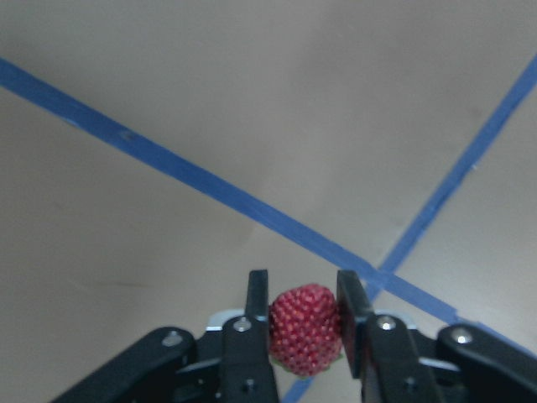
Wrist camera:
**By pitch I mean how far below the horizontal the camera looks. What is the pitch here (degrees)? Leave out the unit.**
69

